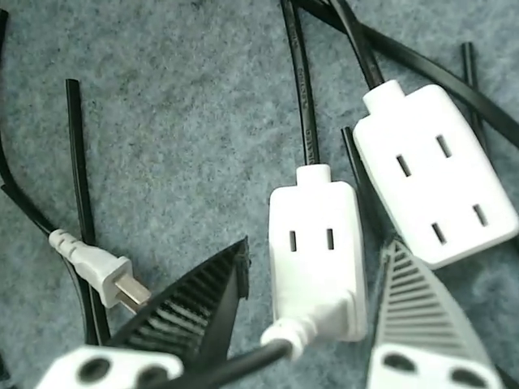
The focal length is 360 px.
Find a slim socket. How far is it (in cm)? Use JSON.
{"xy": [312, 242], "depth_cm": 11.6}
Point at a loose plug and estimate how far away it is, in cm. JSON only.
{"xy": [105, 275], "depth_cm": 13.7}
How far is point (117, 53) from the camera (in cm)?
16.0
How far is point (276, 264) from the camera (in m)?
0.119
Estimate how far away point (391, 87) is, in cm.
11.2
